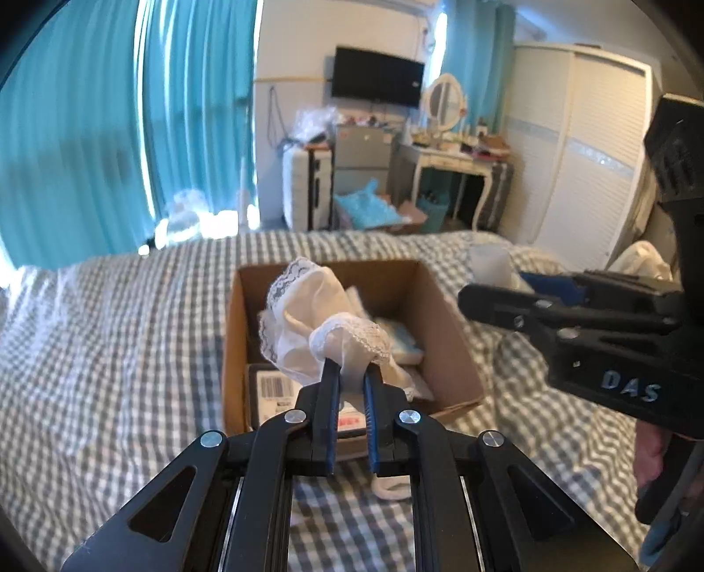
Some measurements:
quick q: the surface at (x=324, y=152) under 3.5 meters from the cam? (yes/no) yes
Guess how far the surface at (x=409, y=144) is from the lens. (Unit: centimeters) About 176.2 centimeters.
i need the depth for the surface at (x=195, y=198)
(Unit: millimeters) I'd say 1703 millimeters.
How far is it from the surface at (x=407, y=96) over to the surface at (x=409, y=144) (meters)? Looks like 0.438 meters.
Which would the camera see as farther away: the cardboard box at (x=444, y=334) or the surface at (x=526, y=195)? It would be the surface at (x=526, y=195).
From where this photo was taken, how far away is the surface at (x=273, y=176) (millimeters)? Roughly 1887 millimeters.
